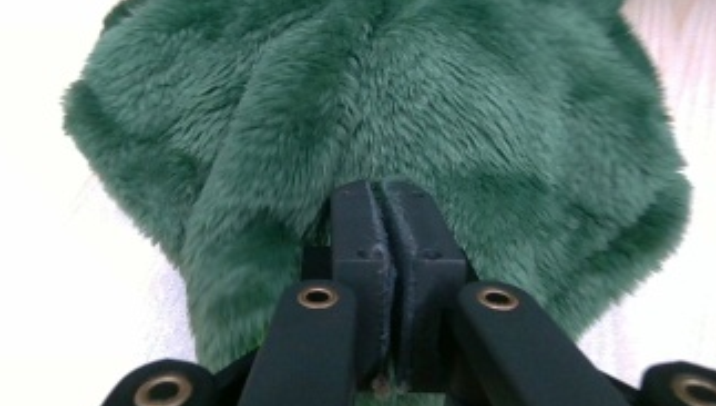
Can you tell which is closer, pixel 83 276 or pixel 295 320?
pixel 295 320

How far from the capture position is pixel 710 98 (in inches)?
7.54

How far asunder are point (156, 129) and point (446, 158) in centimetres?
7.9

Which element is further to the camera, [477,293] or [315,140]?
[315,140]

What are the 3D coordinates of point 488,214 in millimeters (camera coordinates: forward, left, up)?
(100, -27, -2)

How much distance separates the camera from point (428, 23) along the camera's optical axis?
0.125 m

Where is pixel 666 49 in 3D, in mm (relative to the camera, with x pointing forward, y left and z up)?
(199, -125, 62)

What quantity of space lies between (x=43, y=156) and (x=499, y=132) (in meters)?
0.155

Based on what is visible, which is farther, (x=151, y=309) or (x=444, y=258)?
(x=151, y=309)

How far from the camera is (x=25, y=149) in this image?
0.167 metres

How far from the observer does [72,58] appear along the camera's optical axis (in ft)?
0.600

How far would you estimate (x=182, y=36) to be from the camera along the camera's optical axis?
4.60 inches

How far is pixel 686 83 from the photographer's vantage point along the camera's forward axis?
19.4 cm

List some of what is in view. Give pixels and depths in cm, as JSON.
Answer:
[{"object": "green plush cloth", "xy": [386, 80], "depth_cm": 12.1}]

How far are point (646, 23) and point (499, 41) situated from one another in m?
0.119

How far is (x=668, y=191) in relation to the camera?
11.8 centimetres

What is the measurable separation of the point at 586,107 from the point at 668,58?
10.5cm

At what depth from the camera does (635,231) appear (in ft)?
0.358
